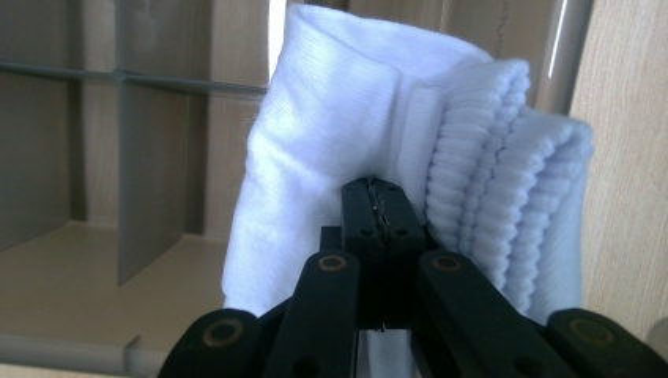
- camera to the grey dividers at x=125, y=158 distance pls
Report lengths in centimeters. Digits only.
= 11.6
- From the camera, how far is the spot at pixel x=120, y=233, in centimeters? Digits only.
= 12.0
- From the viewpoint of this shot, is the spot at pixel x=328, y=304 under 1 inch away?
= Nope
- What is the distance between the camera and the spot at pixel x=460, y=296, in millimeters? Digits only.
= 61
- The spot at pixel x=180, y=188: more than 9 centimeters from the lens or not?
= Yep
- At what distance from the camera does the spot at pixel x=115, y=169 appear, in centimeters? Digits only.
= 16.5
